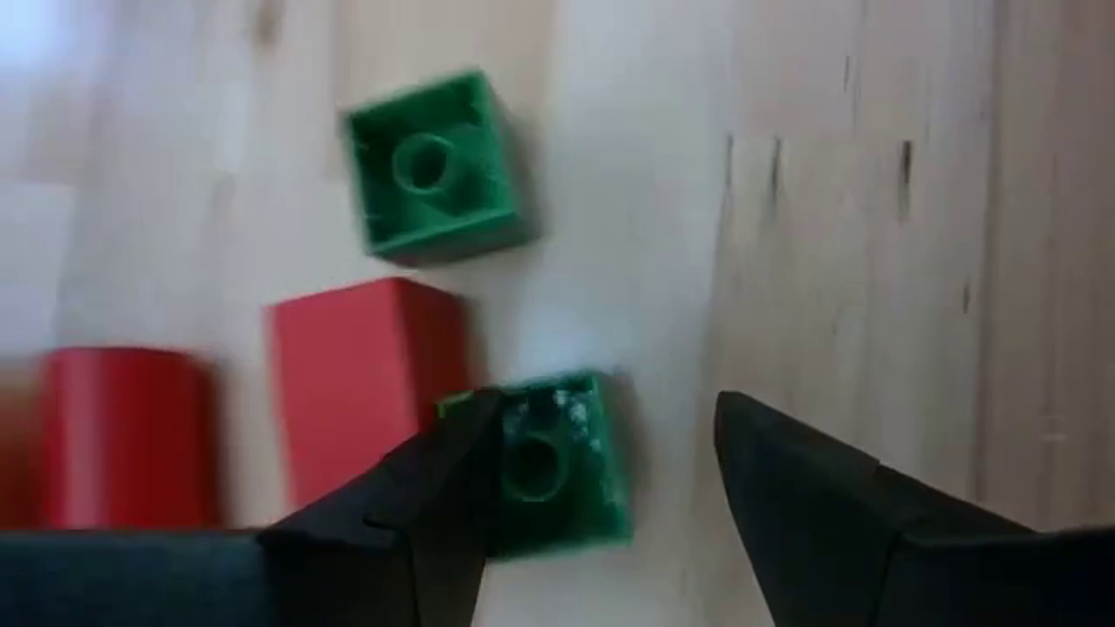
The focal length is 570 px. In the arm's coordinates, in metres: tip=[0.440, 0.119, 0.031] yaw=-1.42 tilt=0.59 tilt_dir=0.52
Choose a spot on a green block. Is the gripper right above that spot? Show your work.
Green block: pixel (556, 462)
Going straight down, the gripper lands at: (614, 417)
Error right in the image ~ -0.011 m
Error up in the image ~ -0.008 m
Image right, in the arm's axes = (cos(yaw), sin(yaw)) = (cos(-1.42), sin(-1.42)) = (0.150, -0.989)
Image up, in the arm's axes = (-sin(yaw), cos(yaw)) = (0.989, 0.150)
Move = error right * image right + error up * image up = -0.011 * (0.150, -0.989) + (-0.008) * (0.989, 0.150) = (-0.010, 0.010) m
Goal = tip + move = (0.440, 0.119) + (-0.010, 0.010) = (0.430, 0.129) m
Distance to move = sqrt((-0.010)**2 + 0.010**2) = 0.014 m
Lined up (within 0.02 m)? 0.014 < 0.02, so yes
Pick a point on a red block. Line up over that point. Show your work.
Red block: pixel (363, 377)
Going straight down, the gripper lands at: (614, 417)
Error right in the image ~ -0.045 m
Error up in the image ~ 0.008 m
Image right, in the arm's axes = (cos(yaw), sin(yaw)) = (cos(-1.42), sin(-1.42)) = (0.150, -0.989)
Image up, in the arm's axes = (-sin(yaw), cos(yaw)) = (0.989, 0.150)
Move = error right * image right + error up * image up = -0.045 * (0.150, -0.989) + 0.008 * (0.989, 0.150) = (0.001, 0.046) m
Goal = tip + move = (0.440, 0.119) + (0.001, 0.046) = (0.441, 0.165) m
Distance to move = sqrt(0.001**2 + 0.046**2) = 0.046 m
Lined up before moving (within 0.02 m)? 0.046 >= 0.02, so no
